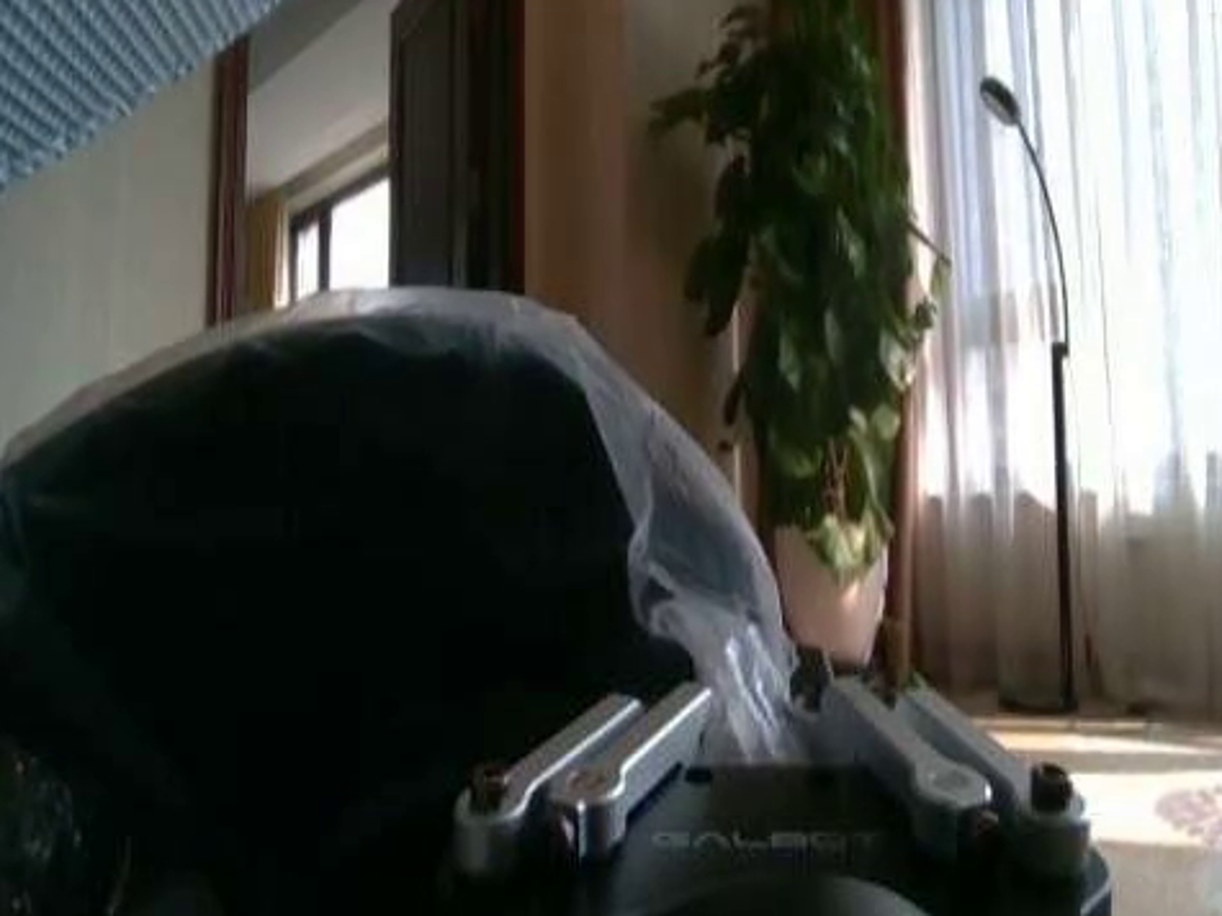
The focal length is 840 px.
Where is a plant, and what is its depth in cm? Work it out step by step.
Position in the image: (811, 235)
Edge pixels: (688, 296), (912, 226)
Span in the image = √((912 - 688)² + (296 - 226)²) = 235 px
Actual span ≈ 64.4 cm
Depth = focal length · actual span / span in the image = 840 · 64.4 / 235 = 230.2 cm
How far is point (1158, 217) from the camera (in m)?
2.434
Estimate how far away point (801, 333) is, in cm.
224.3
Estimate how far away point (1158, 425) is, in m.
2.393
